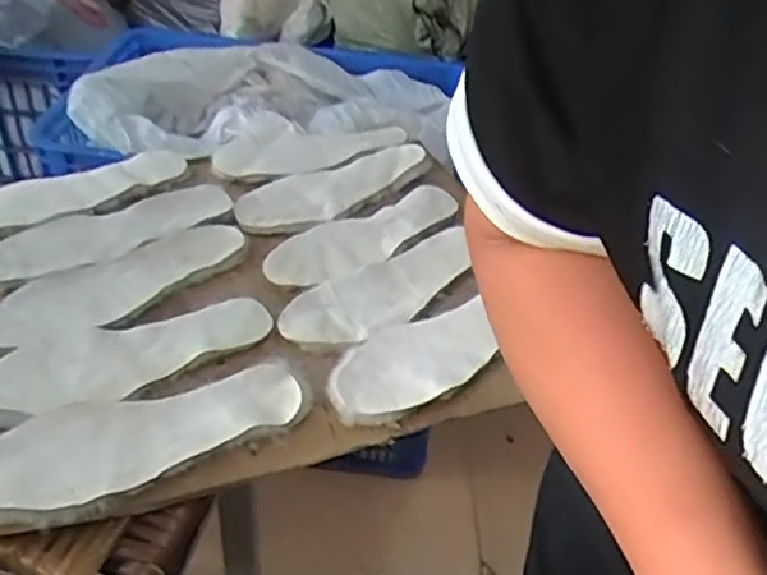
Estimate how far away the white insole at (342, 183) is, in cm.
93.9
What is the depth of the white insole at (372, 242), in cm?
86.7
